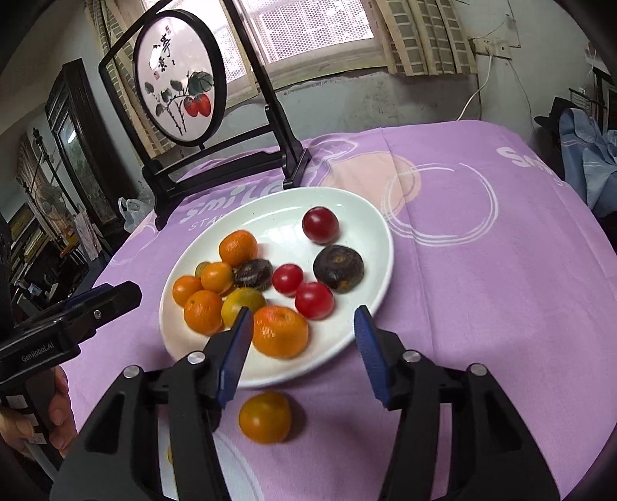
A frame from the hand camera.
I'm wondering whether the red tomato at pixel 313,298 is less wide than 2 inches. Yes
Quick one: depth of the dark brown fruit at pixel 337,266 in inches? 7.7 inches
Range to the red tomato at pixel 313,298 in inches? 7.1 inches
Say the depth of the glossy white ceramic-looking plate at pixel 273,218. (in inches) 12.3 inches
